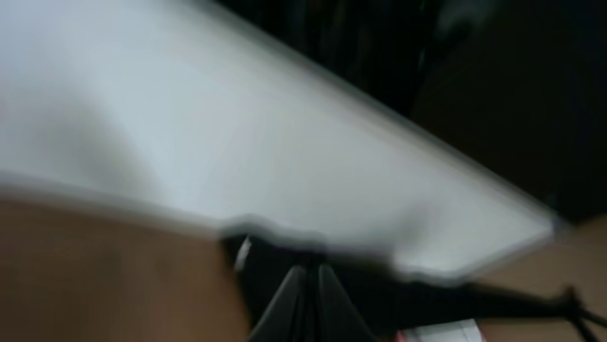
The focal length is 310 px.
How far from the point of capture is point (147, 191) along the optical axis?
0.534 metres

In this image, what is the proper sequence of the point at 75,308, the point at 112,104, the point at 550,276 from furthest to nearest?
the point at 550,276 > the point at 75,308 > the point at 112,104

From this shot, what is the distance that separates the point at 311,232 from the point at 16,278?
50.6 centimetres

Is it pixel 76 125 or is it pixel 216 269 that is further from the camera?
pixel 216 269

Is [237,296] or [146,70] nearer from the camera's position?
[146,70]

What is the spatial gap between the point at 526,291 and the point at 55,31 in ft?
4.008

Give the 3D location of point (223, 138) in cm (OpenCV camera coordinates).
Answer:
(-12.5, -5.1, 46.9)

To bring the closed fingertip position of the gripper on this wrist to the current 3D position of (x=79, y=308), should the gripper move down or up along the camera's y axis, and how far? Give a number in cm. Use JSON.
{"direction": "down", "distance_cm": 16.0}

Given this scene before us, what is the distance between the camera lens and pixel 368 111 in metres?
0.496

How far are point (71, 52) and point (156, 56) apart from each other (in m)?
0.091

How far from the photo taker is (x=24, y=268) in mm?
425

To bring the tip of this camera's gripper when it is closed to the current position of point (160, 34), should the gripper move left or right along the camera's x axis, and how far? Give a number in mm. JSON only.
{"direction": "left", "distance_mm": 164}

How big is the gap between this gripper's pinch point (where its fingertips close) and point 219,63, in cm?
34.9

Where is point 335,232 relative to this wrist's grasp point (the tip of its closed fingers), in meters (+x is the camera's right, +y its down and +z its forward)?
(0.071, 0.109, 0.637)

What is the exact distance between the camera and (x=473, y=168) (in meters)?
0.651

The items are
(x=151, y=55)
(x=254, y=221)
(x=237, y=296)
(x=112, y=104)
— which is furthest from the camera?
(x=254, y=221)

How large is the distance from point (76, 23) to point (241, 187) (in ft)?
1.075

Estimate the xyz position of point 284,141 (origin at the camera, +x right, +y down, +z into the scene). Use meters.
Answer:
(-0.035, -0.049, 0.492)

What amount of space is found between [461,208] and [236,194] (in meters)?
0.528

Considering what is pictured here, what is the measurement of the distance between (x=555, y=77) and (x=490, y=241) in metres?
0.501

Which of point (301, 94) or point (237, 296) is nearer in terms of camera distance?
point (301, 94)

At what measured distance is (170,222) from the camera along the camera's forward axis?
0.595 meters

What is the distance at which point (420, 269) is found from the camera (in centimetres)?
99.0

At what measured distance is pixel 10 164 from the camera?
1.472ft

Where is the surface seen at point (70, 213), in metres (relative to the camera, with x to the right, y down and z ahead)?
(-0.386, 0.068, 0.500)

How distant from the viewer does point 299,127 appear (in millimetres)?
476

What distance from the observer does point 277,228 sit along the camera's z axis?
68.6cm
